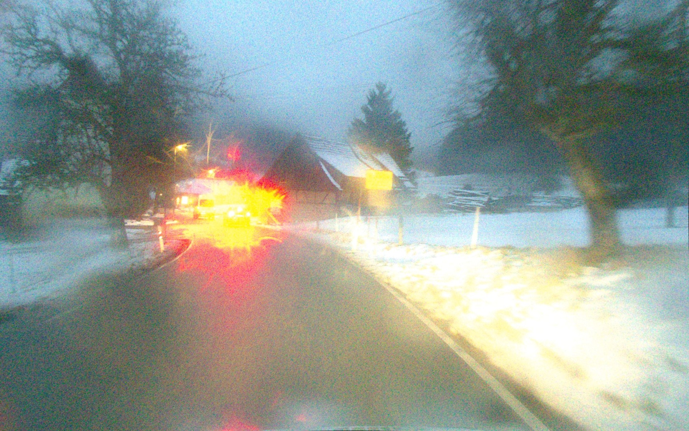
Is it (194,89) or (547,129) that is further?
(194,89)

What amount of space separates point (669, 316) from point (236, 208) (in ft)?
131

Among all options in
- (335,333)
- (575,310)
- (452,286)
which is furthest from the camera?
(452,286)

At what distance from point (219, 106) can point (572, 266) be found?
1963 centimetres

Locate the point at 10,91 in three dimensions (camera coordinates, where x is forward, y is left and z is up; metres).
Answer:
(25.90, 15.16, 5.12)

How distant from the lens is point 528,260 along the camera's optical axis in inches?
441

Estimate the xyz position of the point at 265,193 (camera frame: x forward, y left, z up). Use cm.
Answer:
(5361, 781, 166)

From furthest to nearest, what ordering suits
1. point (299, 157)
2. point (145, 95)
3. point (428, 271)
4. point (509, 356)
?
point (299, 157) > point (145, 95) > point (428, 271) > point (509, 356)

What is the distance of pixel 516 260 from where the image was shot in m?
11.5

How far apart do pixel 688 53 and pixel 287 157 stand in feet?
169

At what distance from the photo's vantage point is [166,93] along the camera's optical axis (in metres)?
25.9

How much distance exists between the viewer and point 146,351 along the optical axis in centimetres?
656

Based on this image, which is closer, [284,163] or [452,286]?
[452,286]

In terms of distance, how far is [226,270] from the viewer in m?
15.3

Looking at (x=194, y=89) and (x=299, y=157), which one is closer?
(x=194, y=89)

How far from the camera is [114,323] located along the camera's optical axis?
819 cm

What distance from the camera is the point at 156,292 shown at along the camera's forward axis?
1111 centimetres

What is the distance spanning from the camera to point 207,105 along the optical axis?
83.5 ft

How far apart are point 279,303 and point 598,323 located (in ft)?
16.9

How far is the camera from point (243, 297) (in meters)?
10.4

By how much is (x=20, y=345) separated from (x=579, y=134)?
8.06 m

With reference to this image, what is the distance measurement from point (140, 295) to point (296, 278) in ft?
11.6

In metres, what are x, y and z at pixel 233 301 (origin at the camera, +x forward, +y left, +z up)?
(9.95, 2.00, -1.47)
